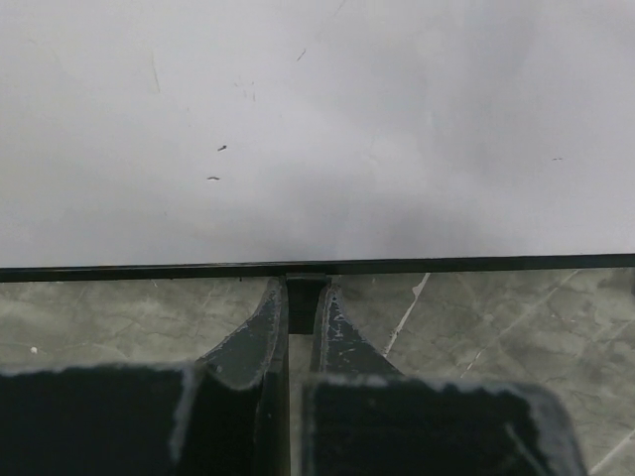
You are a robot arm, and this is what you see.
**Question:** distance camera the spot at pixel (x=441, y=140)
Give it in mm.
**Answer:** Somewhere near 143 mm.

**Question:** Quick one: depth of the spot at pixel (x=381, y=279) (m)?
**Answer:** Estimated at 0.175 m.

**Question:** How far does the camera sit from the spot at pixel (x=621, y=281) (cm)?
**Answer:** It's 18.4 cm away.

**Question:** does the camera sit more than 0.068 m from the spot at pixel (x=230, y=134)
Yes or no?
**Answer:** Yes

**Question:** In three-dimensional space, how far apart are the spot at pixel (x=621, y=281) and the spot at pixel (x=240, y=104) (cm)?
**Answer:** 17.7 cm

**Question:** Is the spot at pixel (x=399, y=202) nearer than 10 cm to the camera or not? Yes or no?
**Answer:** No

